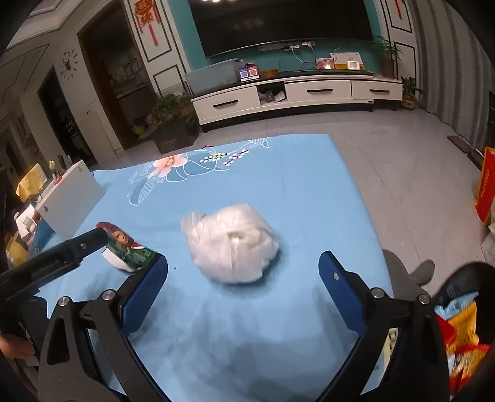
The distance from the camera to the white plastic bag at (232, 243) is 144 mm.
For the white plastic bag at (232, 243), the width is 75 mm.
